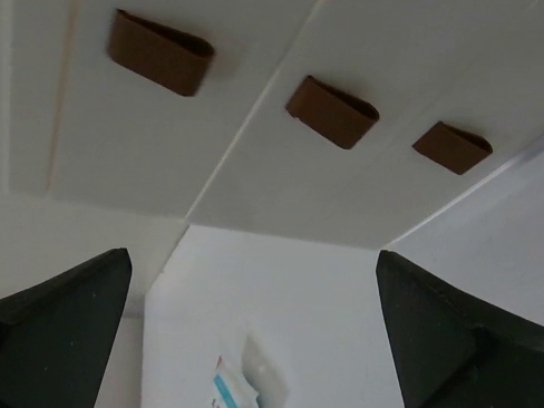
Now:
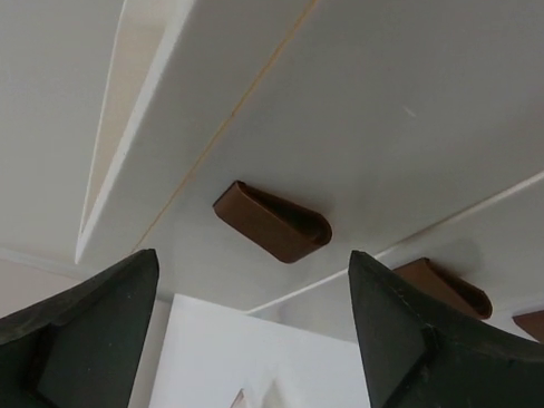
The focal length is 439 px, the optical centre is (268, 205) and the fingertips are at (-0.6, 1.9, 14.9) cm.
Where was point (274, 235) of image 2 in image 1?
[166, 62]
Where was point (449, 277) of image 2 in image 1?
[344, 95]
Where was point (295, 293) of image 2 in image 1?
[222, 163]
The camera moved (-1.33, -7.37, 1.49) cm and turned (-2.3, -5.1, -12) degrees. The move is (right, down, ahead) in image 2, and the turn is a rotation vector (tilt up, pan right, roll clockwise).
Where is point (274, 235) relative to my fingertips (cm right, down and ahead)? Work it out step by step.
In image 1: (166, 62)
Lens distortion: small
Without the rotation = (166, 62) rotated by (2.3, 5.1, 12) degrees = (239, 30)
Shift in y = 30 - 235 = -205 px
Pixels from centre = 30 - 205 = -175 px
Depth = (focal length * move down - pixels from centre * move ahead) / shift = (439 * (-7.37) - (-175) * 1.49) / (-205) = (-3235.43 - (-260.75)) / (-205) = -2974.68 / (-205) = 14.5 cm
Right of the camera = (x - centre x) * depth / focal length = (274 - 268) * 14.5 / 439 = 0.2 cm
Down from the camera = (y - centre y) * depth / focal length = (235 - 205) * 14.5 / 439 = 1.0 cm
Offset = (right, down, depth) - fingertips = (0.2, 1.0, 14.5) - (-0.6, 1.9, 14.9) = (0.8, -0.9, -0.4) cm
Would the fingertips close on that exact spot? yes
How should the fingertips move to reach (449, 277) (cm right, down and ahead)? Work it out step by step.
In image 1: (344, 95)
Lens distortion: small
Without the rotation = (344, 95) rotated by (2.3, 5.1, 12) degrees = (410, 97)
Shift in y = 97 - 277 = -180 px
Pixels from centre = 97 - 205 = -108 px
Depth = (focal length * move down - pixels from centre * move ahead) / shift = (439 * (-7.37) - (-108) * 1.49) / (-180) = (-3235.43 - (-160.92)) / (-180) = -3074.51 / (-180) = 17.1 cm
Right of the camera = (x - centre x) * depth / focal length = (449 - 268) * 17.1 / 439 = 7.1 cm
Down from the camera = (y - centre y) * depth / focal length = (277 - 205) * 17.1 / 439 = 2.8 cm
Offset = (right, down, depth) - fingertips = (7.1, 2.8, 17.1) - (-0.6, 1.9, 14.9) = (7.7, 0.9, 2.2) cm
Would the fingertips close on that exact spot? no
